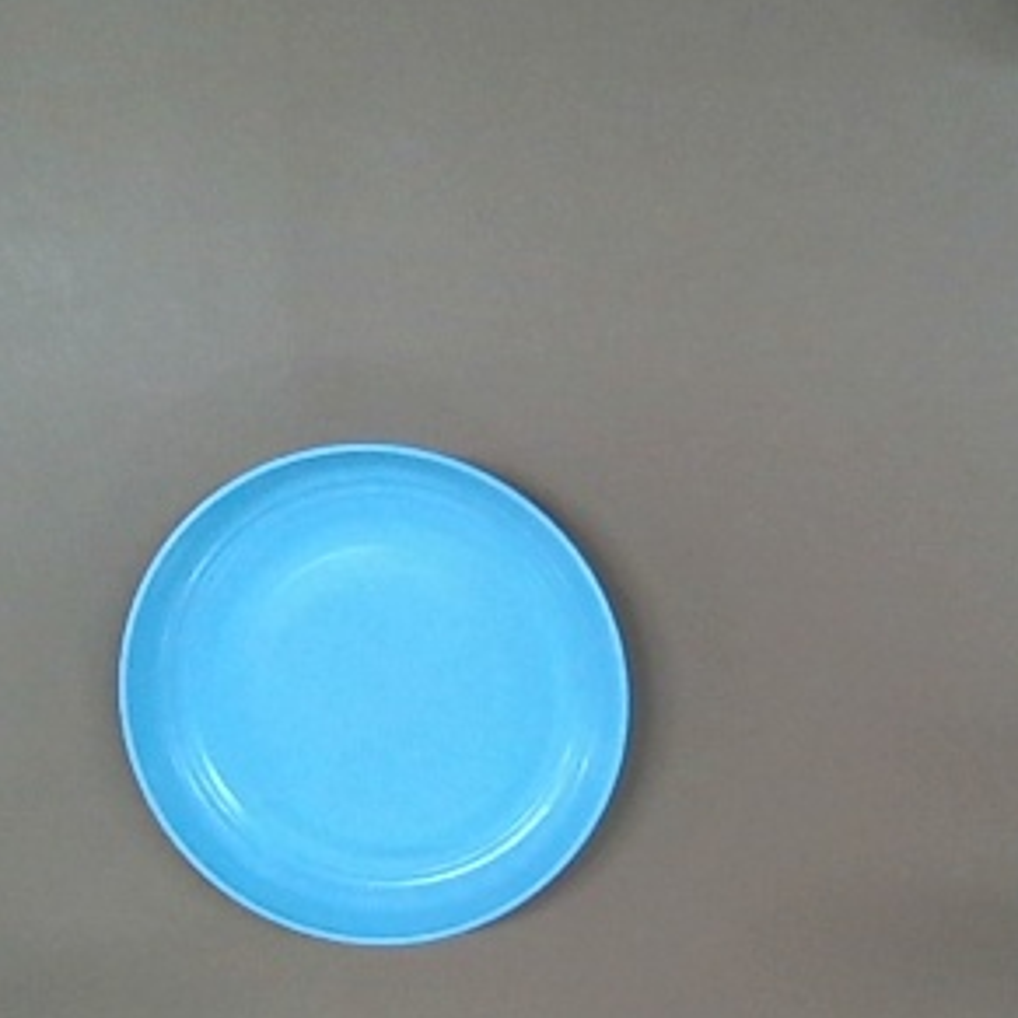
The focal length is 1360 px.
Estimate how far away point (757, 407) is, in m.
0.528
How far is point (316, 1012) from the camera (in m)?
0.578
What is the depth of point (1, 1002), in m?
0.579
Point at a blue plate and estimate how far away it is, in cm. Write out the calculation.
Position in the image: (372, 659)
Opposite edges: (120, 694), (627, 694)
Span in pixels = 627 − 120 = 507 px
Physical span ≈ 20.1 cm
Depth = focal length × physical span ÷ span in pixels = 1360 × 20.1 ÷ 507 = 53.9 cm
